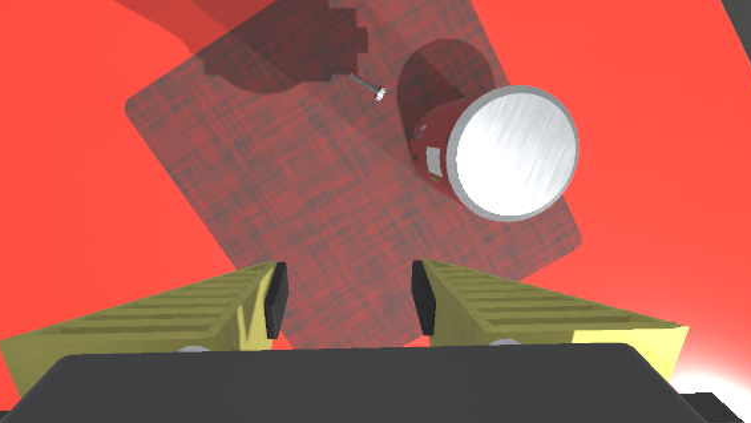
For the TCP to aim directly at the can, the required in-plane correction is 0.072 m right and 0.004 m up.
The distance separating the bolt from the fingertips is 0.236 m.
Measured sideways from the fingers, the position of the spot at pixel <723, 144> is 0.293 m right.
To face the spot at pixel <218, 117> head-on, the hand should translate 0.094 m left and 0.005 m up.
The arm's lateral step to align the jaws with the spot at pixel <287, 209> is 0.047 m left.
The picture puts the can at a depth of 0.203 m.
